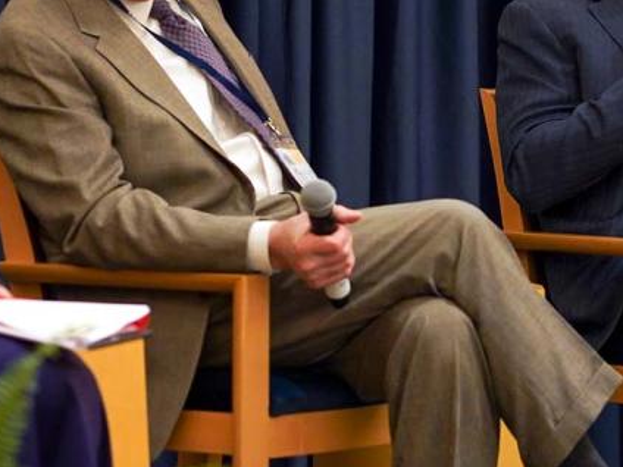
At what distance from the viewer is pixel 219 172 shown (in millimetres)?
6818

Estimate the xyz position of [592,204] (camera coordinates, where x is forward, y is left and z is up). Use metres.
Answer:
(7.85, -0.46, 0.05)

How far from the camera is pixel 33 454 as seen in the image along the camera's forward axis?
17.3ft

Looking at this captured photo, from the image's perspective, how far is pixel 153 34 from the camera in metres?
7.03

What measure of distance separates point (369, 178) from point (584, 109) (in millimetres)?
1946

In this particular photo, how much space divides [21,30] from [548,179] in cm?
134

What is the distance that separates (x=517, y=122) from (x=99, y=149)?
1486 mm

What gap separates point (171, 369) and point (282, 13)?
2793mm

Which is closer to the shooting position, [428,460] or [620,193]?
[428,460]

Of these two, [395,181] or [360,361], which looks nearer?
[360,361]

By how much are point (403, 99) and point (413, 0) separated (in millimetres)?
203

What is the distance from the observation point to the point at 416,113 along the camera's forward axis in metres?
9.65

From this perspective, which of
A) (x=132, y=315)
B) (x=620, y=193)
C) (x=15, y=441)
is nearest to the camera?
(x=15, y=441)

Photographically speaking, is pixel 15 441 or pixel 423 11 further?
pixel 423 11

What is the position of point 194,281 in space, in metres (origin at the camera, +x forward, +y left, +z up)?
(6.42, 0.16, -0.06)

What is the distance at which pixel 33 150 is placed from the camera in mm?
6670

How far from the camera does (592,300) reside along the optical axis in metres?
7.72

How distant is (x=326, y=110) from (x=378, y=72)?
43 centimetres

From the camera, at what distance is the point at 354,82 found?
9.39 meters

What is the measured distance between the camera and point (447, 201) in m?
6.77

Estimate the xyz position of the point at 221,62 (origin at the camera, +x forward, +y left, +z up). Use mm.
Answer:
(7186, 135, 256)

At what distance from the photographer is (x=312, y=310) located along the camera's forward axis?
21.8 feet

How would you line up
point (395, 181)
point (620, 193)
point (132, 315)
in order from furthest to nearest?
point (395, 181) > point (620, 193) > point (132, 315)
